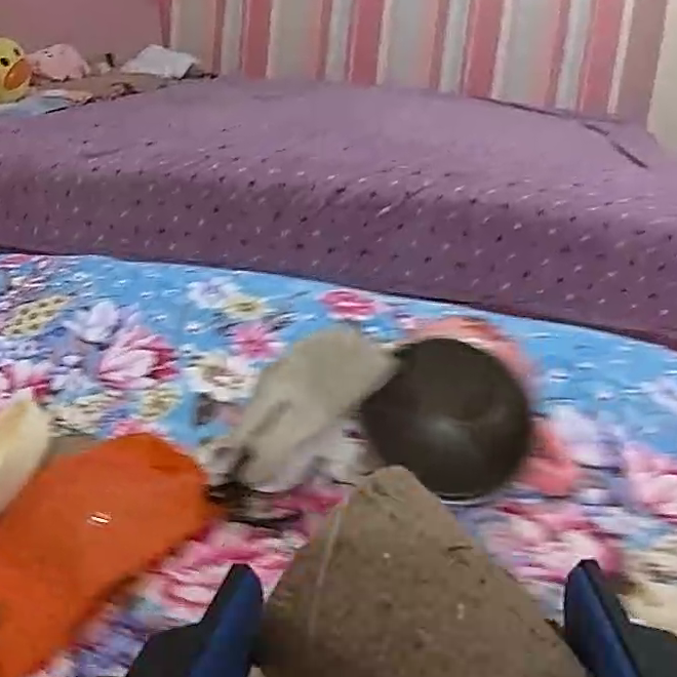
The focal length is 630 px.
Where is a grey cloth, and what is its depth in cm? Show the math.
Location: (307, 400)
Opposite edges: (238, 477), (361, 333)
Size in the image = sqrt((361 - 238)^2 + (477 - 333)^2) = 189 px
Actual size: about 8.0 cm
Depth = focal length * actual size / size in the image = 630 * 8.0 / 189 = 26.7 cm
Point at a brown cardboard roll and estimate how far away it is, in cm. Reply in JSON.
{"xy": [425, 656], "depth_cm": 9.6}
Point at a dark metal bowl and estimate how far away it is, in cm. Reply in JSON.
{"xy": [450, 421], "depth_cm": 30.3}
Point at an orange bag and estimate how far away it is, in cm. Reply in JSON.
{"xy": [81, 544], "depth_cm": 21.0}
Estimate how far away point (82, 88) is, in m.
1.73
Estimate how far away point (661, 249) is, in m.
0.88
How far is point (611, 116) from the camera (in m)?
2.33
